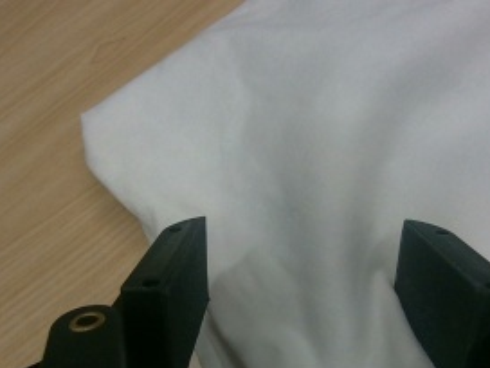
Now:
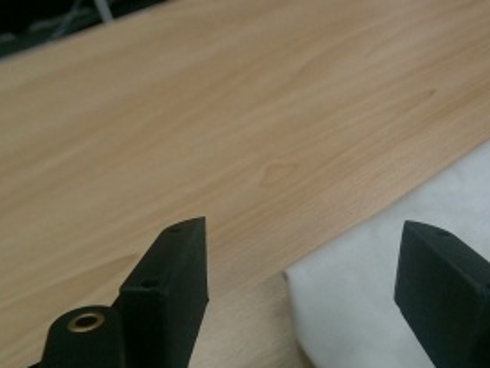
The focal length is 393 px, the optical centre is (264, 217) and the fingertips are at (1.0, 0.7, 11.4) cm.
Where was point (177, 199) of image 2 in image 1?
[19, 93]
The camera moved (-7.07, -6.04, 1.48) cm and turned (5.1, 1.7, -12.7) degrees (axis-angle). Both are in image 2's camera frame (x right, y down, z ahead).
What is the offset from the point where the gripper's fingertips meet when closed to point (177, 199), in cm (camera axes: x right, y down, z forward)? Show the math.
Same point in image 1: (19, 93)
Lens distortion: small
Without the rotation = (19, 93) rotated by (-5.1, -1.7, 12.7) degrees = (40, 77)
Shift in x = 40 - 177 = -137 px
Pixels from centre = 40 - 264 = -224 px
Depth = (focal length * move right - pixels from centre * move ahead) / shift = (393 * (-7.07) - (-224) * 1.48) / (-137) = (-2778.51 - (-331.52)) / (-137) = -2446.99 / (-137) = 17.9 cm
Right of the camera = (x - centre x) * depth / focal length = (177 - 264) * 17.9 / 393 = -4.0 cm
Down from the camera = (y - centre y) * depth / focal length = (199 - 217) * 17.9 / 393 = -0.8 cm
Offset = (right, down, depth) - fingertips = (-4.0, -0.8, 17.9) - (1.0, 0.7, 11.4) = (-5.0, -1.5, 6.5) cm
Between the fingers? no
